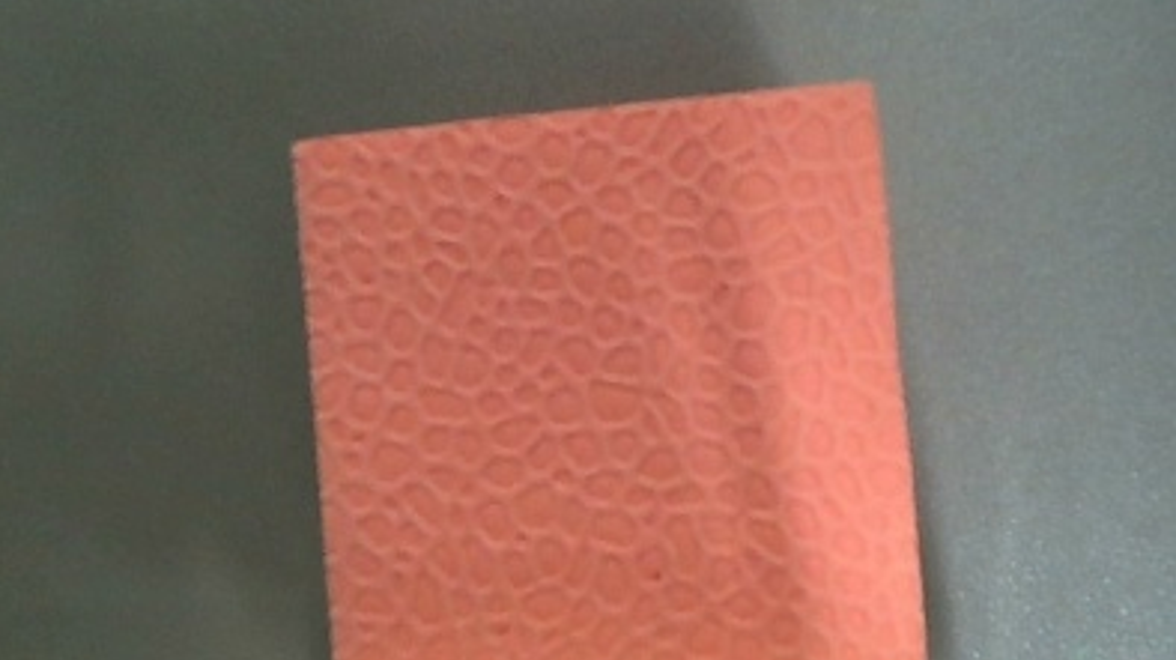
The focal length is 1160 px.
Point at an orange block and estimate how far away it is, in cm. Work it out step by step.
Location: (607, 386)
Opposite edges: (318, 429), (898, 381)
Span in pixels = √((898 - 318)² + (429 - 381)²) = 582 px
True span ≈ 5.8 cm
Distance from the camera = focal length · true span / span in pixels = 1160 · 5.8 / 582 = 11.6 cm
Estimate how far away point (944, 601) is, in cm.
17.0
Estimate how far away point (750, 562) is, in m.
0.11
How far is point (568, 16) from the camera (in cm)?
17.6
